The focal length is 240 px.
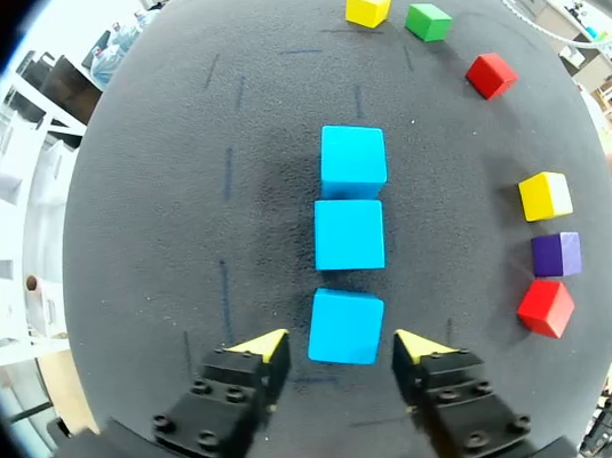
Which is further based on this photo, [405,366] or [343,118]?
[343,118]

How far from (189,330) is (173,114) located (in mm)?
160

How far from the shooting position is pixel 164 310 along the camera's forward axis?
133 mm

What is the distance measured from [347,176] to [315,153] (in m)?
0.04

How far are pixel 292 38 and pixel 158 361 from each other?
0.27 meters

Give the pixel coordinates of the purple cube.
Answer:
[557, 255]

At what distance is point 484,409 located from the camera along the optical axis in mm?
40

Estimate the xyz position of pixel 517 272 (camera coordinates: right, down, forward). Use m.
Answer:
(0.144, 0.028, 0.116)

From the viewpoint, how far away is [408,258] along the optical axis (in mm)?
126

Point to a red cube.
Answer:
[547, 307]

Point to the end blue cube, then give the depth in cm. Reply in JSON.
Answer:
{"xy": [347, 324], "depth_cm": 9.6}

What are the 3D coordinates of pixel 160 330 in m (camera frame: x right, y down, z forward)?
(-0.101, 0.066, 0.131)

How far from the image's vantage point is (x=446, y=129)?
0.448 ft

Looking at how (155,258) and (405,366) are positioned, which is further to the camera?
(155,258)

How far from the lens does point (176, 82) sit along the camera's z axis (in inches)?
6.52

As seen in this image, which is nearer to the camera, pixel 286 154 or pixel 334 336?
pixel 334 336

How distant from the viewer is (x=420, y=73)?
0.480 ft

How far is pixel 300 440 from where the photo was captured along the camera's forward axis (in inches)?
4.42

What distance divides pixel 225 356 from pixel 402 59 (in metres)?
0.23

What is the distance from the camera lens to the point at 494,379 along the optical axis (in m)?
0.10
